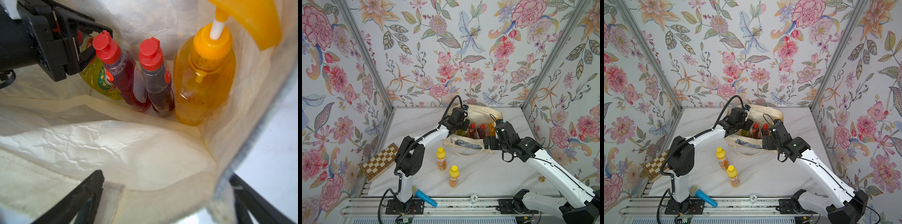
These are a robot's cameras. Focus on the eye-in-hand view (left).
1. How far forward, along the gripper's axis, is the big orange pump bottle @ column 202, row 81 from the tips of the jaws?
Projected onto the approach axis, the distance from the fingertips to the big orange pump bottle @ column 202, row 81 comes to 3.0 inches.
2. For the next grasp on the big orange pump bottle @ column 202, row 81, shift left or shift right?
To grasp the big orange pump bottle @ column 202, row 81, the jaws have to slide right.
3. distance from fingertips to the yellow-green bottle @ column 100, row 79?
Right now, the yellow-green bottle @ column 100, row 79 is 9.1 inches from the gripper tips.
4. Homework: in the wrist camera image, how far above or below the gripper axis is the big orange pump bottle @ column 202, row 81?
Viewed through the wrist-mounted camera, the big orange pump bottle @ column 202, row 81 is displaced vertically from the gripper's boresight by 1.9 inches up.
